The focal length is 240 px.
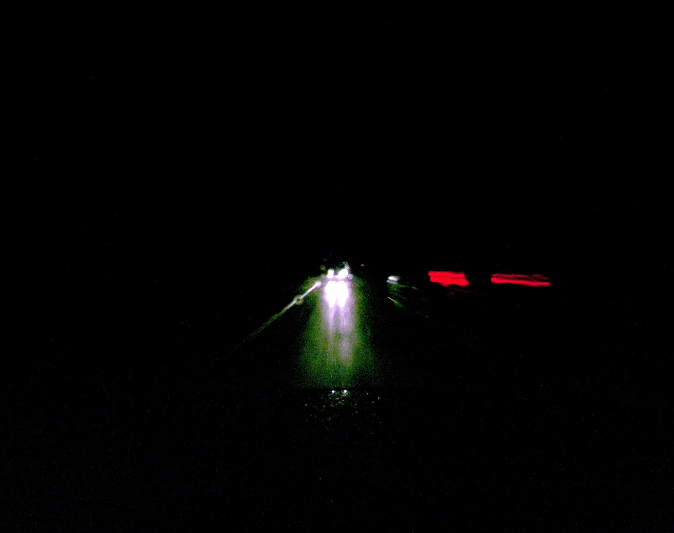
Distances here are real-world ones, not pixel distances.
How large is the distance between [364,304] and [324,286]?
11.1m

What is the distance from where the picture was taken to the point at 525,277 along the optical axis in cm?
406

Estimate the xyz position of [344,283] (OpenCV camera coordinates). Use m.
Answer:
(0.64, 1.53, 25.84)

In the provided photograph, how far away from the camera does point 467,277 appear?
14.7 feet

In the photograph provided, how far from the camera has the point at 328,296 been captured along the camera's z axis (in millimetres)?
14077

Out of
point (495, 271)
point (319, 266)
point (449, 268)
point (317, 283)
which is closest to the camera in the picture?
point (495, 271)

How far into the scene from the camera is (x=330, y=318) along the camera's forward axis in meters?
7.90

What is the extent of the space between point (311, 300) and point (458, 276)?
28.1 ft

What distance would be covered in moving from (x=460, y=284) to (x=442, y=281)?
2.67 feet

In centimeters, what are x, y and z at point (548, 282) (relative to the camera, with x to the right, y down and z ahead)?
(363, 22, 408)

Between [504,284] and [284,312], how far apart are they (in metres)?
7.05

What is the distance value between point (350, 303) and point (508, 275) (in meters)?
7.49

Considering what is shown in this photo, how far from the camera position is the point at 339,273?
1252 inches

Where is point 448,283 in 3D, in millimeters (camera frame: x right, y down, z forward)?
(2455, 312, 5249)

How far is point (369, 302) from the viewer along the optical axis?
1105 cm

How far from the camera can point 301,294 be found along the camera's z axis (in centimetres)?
1360

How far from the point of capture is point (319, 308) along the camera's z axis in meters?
10.0

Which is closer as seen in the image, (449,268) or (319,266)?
(449,268)

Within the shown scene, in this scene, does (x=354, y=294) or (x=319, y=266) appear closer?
(x=354, y=294)

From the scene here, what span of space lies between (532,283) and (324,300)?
9.40 m

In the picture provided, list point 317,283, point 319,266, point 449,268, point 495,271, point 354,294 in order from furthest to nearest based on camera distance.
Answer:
point 319,266
point 317,283
point 354,294
point 449,268
point 495,271

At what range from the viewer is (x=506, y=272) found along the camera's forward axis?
4.02 meters

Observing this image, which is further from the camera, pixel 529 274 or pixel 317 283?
pixel 317 283
